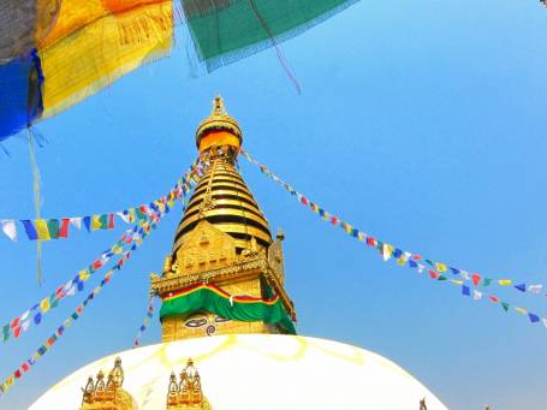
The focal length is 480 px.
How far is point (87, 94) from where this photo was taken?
3.33 meters

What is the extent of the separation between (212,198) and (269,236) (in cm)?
266

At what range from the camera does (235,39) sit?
320 centimetres

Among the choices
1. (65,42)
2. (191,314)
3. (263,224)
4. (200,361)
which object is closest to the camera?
(65,42)

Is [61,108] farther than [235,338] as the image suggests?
No

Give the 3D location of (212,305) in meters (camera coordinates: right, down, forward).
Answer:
(-1.85, 3.03, 14.27)

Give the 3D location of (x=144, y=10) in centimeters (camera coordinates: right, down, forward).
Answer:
(-89, -134, 323)

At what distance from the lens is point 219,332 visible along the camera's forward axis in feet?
44.4

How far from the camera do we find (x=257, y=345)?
29.1 feet

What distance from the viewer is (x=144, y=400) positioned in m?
7.84

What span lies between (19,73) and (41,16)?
429 millimetres

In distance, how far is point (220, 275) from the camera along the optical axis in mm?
14945

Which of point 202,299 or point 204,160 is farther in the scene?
point 204,160

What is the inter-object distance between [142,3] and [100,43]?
1.35 ft

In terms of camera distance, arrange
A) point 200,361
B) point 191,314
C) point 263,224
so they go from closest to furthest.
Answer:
point 200,361, point 191,314, point 263,224

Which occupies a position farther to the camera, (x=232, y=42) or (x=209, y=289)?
(x=209, y=289)

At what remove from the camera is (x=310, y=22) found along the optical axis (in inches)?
123

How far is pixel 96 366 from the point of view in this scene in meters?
9.36

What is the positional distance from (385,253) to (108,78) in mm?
10833

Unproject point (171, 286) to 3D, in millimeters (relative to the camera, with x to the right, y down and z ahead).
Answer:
(-3265, 2609, 15034)

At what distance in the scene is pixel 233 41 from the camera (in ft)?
10.5

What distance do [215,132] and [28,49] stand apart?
18.8 meters

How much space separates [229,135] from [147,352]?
13998 mm
